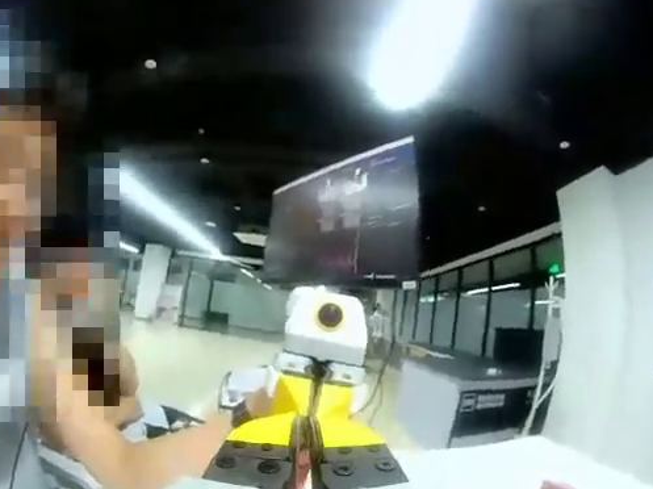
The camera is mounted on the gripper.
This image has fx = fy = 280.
Quick one: depth of the point at (538, 318)?
Answer: About 8.6 feet.
Please report how much more distance separates the camera from the point at (213, 326) than from the point at (109, 105).
Answer: 9.2 feet, approximately.
Give me the range from the camera to the point at (209, 321).
Answer: Its depth is about 14.9 feet.
What distance separates the point at (464, 184) from the camera?
Answer: 8.3 feet from the camera.
Need depth of the point at (494, 329) from the camera.
Answer: About 11.1 feet from the camera.
Estimate how far from the lens the point at (472, 343) is.
Answer: That's 12.4 feet.
How distant is the point at (472, 343) from the point at (538, 318)?
Answer: It's about 4.5 feet.
